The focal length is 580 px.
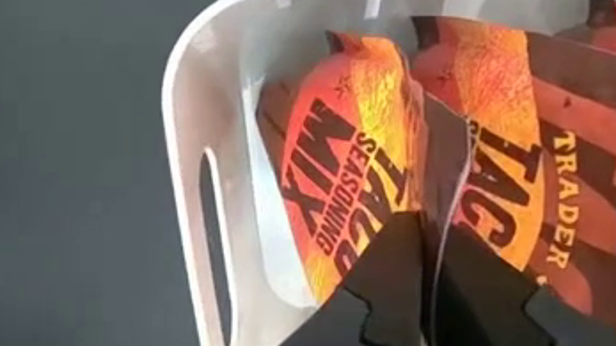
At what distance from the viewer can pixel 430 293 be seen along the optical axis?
8.7 cm

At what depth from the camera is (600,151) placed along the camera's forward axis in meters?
0.12

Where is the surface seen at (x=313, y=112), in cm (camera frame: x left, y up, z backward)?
(-0.2, 1.5, -14.0)

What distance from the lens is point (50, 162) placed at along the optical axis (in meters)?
0.21

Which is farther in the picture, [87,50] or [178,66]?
[87,50]

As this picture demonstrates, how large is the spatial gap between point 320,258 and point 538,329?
80mm

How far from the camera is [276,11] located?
0.416 ft

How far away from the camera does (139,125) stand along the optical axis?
0.679 ft

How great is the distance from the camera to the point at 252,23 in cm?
13.4

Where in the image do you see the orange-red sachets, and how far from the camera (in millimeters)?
(537, 201), 117 millimeters

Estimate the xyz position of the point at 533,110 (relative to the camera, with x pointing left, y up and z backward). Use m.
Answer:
(-0.048, 0.013, -0.120)

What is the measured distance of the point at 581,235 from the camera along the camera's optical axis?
115 mm

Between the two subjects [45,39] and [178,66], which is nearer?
[178,66]

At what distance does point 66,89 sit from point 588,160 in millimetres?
166

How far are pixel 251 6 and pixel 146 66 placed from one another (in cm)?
9.3

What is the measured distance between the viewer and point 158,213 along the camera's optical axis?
220 mm

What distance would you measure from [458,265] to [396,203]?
0.04 m
